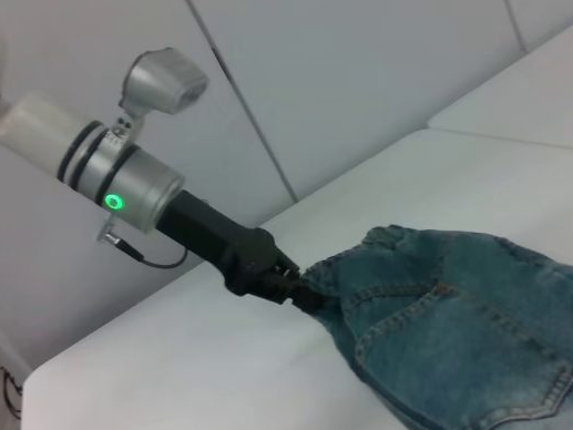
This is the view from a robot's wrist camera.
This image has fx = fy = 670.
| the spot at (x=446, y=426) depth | 0.414 m |
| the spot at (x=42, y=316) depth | 0.861 m |
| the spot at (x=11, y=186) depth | 0.797 m |
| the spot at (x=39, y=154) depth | 0.507 m |
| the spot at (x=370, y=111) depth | 0.926 m |
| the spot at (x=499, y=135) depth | 0.788 m |
